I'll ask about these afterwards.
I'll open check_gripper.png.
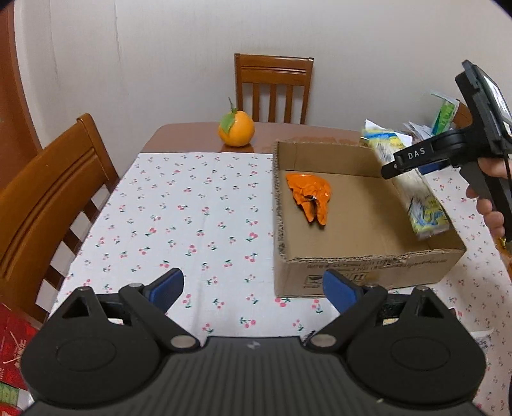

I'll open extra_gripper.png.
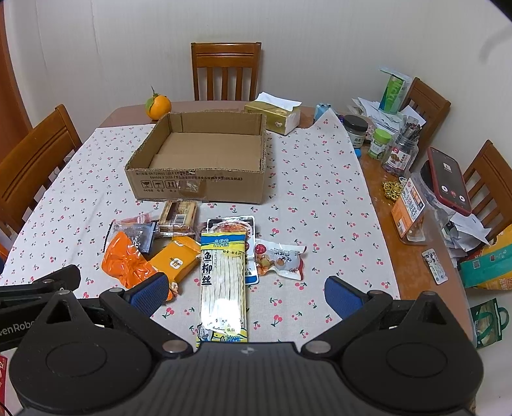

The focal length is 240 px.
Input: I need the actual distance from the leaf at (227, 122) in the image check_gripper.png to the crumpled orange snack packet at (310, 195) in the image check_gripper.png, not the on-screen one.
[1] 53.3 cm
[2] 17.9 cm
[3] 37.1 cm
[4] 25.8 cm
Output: 4
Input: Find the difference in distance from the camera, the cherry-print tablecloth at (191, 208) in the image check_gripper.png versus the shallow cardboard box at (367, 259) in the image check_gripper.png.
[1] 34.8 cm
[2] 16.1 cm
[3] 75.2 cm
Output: 2
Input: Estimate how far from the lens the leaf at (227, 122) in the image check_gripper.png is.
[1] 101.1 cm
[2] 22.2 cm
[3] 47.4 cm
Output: 3
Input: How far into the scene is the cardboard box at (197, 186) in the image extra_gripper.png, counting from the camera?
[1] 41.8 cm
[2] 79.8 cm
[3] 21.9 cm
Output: 1
